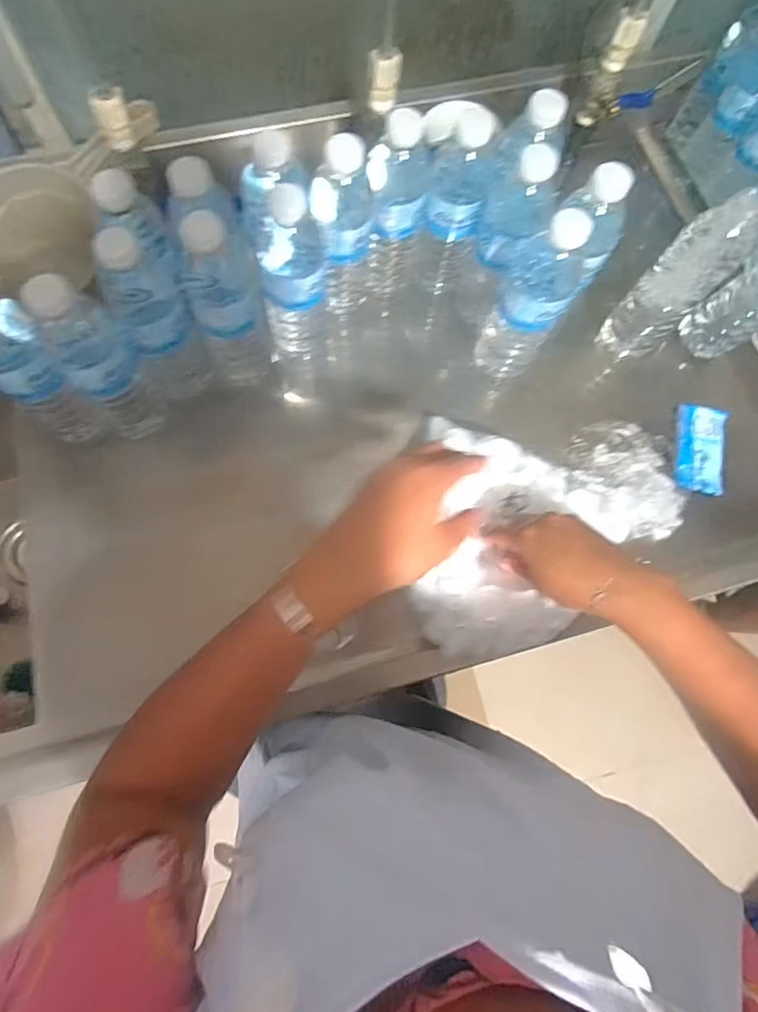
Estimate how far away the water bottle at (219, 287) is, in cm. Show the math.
Edge pixels: (198, 209), (253, 385)
Physical span ~ 17.9 cm
Apparent span = sqrt((253 - 198)**2 + (385 - 209)**2) = 184 px
Focal length ~ 520 px
Distance from the camera = focal length * physical span / apparent span = 520 * 17.9 / 184 = 50.6 cm
